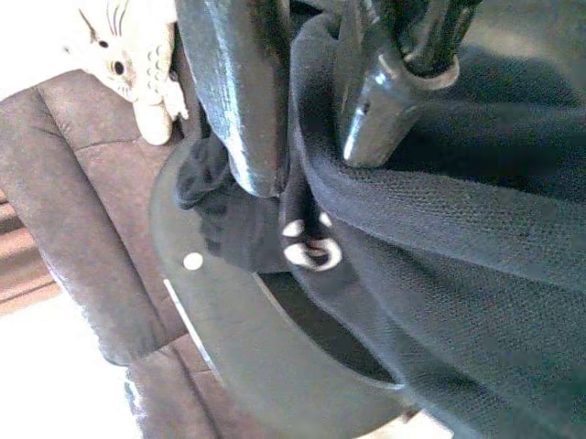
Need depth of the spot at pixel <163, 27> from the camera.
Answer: 71.9cm
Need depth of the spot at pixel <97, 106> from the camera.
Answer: 96.2cm
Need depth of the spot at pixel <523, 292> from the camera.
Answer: 8.1cm
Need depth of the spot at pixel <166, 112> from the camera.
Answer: 91.2cm
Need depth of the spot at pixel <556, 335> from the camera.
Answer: 8.0cm
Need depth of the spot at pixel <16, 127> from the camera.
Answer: 94.5cm
